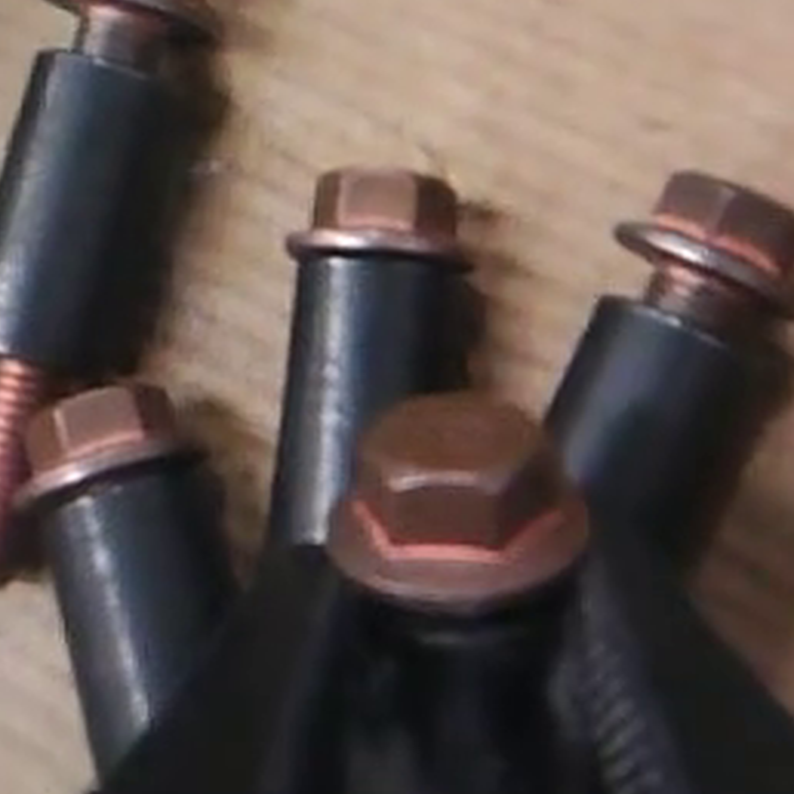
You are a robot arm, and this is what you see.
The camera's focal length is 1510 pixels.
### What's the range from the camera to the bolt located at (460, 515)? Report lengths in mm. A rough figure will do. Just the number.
105

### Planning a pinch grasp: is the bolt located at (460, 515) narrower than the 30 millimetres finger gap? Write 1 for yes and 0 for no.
1

